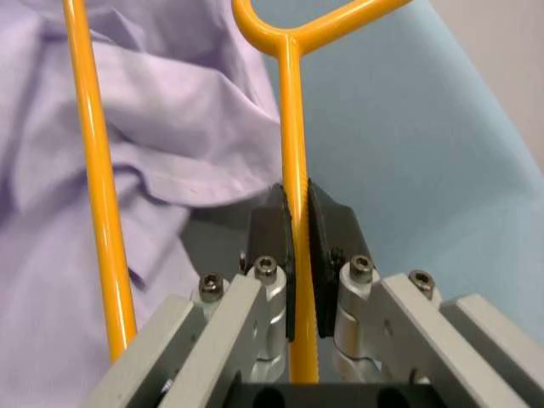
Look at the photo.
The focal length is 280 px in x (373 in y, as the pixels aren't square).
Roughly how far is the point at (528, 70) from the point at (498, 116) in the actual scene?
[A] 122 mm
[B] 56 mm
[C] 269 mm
C

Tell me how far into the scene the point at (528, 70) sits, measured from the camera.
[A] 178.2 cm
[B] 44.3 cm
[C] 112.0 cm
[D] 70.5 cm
B

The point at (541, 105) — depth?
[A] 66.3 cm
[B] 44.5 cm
B

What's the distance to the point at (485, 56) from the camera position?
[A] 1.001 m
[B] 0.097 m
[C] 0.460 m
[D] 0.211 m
C

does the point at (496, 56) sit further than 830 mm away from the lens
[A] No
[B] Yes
A

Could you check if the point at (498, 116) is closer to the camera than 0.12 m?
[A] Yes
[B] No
B

